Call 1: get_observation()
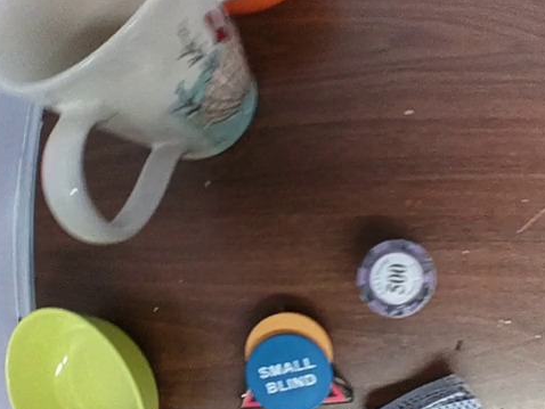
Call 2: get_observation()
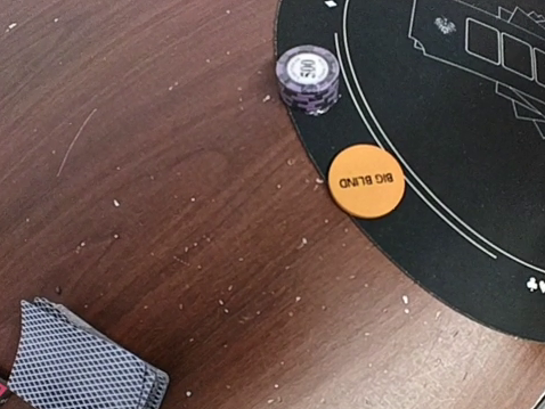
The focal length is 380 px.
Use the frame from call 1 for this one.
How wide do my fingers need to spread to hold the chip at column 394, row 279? Somewhere near 42 mm.
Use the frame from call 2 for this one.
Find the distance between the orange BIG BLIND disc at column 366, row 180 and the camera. Somewhere near 235 mm.
